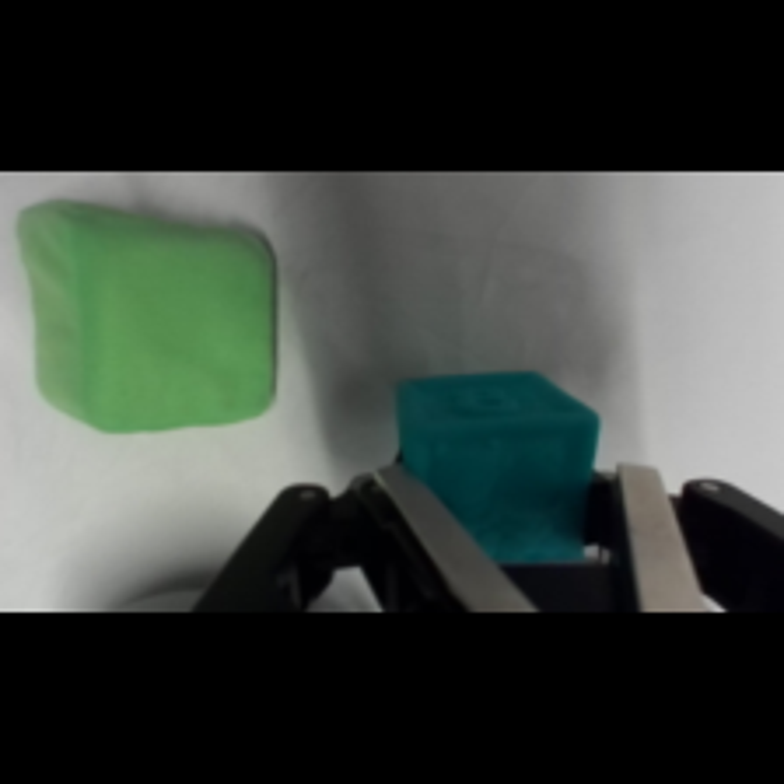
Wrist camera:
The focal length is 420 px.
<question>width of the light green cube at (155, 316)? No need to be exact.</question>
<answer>The light green cube at (155, 316) is approximately 3 inches in width.</answer>
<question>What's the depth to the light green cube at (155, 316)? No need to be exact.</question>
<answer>Looking through the camera, the light green cube at (155, 316) is about 6 inches away.</answer>
